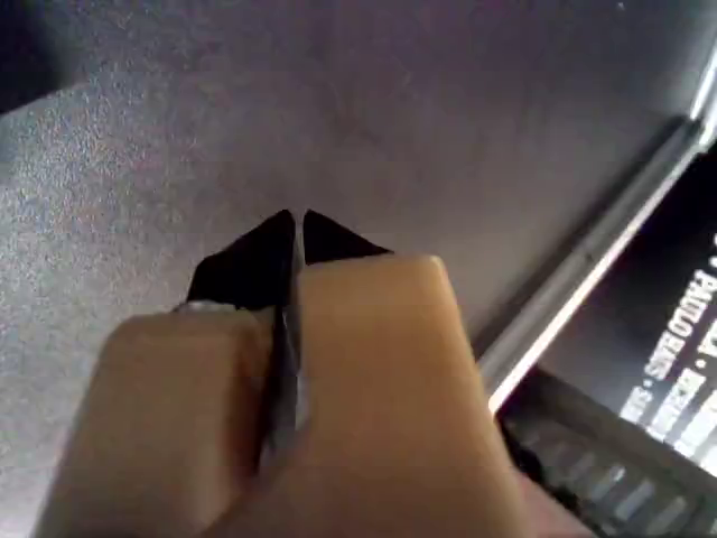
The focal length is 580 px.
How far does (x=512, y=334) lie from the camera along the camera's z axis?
0.470 m

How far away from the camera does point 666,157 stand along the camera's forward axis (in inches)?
18.00

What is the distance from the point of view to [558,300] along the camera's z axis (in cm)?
47.5

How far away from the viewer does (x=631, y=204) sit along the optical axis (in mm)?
464
